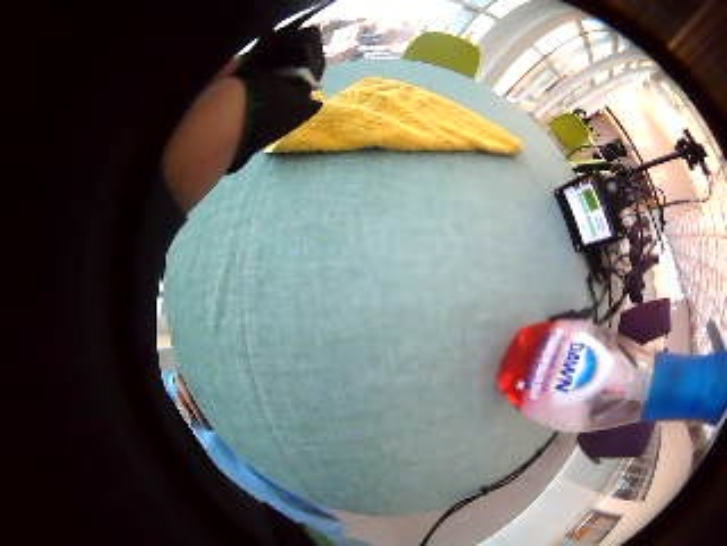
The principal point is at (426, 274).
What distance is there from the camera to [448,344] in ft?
0.546

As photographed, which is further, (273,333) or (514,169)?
(514,169)

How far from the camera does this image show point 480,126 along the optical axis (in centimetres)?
23.3

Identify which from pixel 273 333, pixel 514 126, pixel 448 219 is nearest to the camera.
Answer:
pixel 273 333

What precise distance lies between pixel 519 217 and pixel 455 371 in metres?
0.204

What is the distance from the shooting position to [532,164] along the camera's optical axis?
27.7cm

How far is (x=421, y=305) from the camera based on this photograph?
166mm

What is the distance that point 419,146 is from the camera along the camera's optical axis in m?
0.190

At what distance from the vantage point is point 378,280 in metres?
0.158

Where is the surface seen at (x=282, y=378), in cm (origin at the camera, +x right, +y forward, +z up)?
(-12.8, 11.5, -9.2)

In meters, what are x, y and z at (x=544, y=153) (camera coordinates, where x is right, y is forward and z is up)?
(0.274, 0.313, 0.283)

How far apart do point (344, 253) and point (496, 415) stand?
9.26 inches

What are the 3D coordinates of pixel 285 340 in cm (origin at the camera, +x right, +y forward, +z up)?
(-12.2, 12.4, -5.6)

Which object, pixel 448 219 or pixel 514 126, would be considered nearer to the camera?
pixel 448 219

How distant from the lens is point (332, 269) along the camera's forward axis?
14.8 cm

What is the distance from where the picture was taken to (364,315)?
0.489ft

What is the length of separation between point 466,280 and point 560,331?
0.105 meters

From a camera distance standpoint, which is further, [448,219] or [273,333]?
[448,219]

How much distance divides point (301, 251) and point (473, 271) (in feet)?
0.551

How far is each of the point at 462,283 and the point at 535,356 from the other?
10.1cm

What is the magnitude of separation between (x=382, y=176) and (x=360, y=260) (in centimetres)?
9.9

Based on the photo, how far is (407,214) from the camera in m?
0.180

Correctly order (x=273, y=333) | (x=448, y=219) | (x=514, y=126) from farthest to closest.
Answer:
(x=514, y=126)
(x=448, y=219)
(x=273, y=333)
